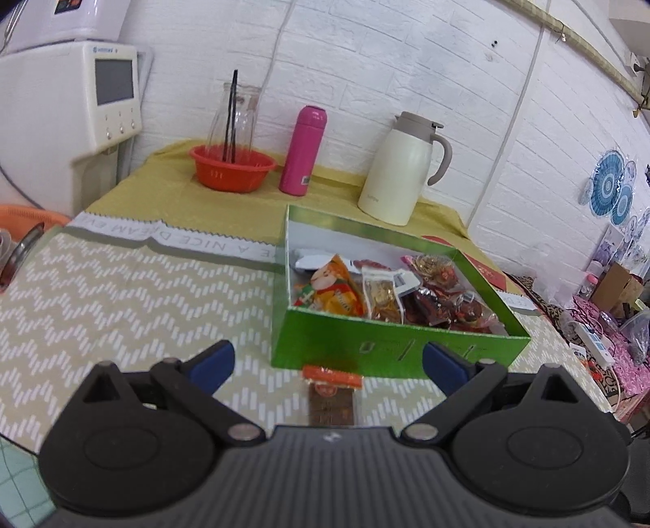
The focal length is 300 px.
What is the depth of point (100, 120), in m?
0.365
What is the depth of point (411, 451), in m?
0.053
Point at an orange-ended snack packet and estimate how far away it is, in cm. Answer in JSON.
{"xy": [330, 292], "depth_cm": 27.8}
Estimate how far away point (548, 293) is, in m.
0.803
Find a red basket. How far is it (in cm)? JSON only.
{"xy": [217, 175], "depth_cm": 50.1}
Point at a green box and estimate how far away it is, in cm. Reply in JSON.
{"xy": [364, 347], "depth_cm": 24.0}
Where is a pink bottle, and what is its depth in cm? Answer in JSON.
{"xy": [312, 118], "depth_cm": 55.6}
